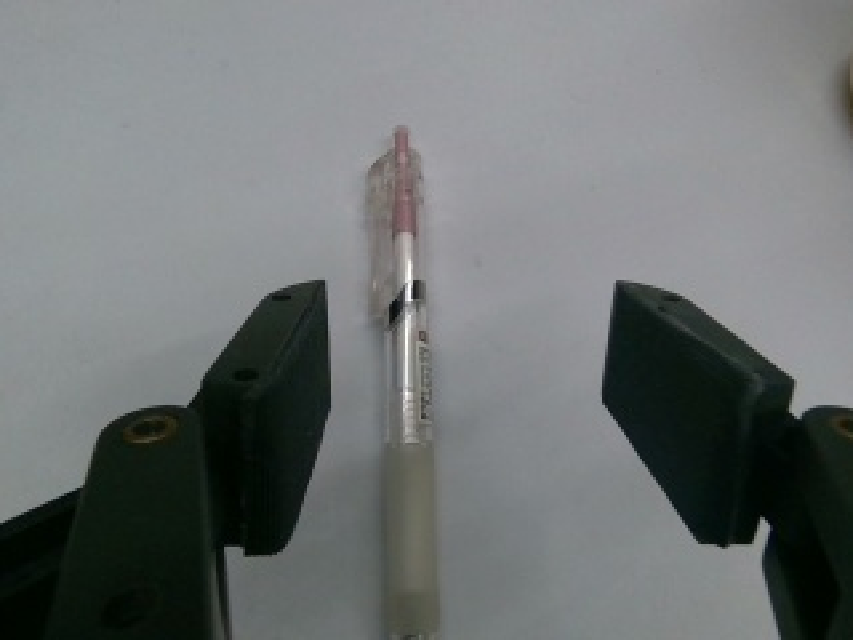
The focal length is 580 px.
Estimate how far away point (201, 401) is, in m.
0.074
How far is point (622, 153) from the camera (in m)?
0.189
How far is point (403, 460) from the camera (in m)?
0.134
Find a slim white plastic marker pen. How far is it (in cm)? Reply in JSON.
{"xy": [395, 172], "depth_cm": 16.7}
